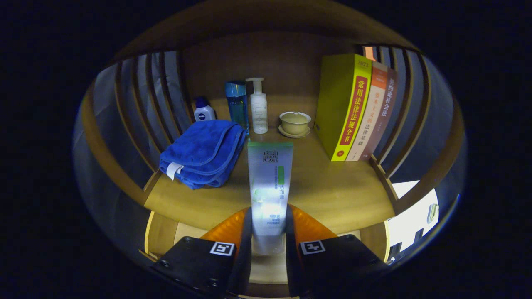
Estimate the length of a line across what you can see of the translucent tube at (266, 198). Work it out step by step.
True size ≈ 3.3 cm
Edges: (250, 198), (287, 199)
Apparent size = √((287 - 250)² + (199 - 198)²) = 37 px
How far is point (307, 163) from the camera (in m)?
0.294
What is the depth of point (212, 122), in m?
0.303
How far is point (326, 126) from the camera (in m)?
0.316
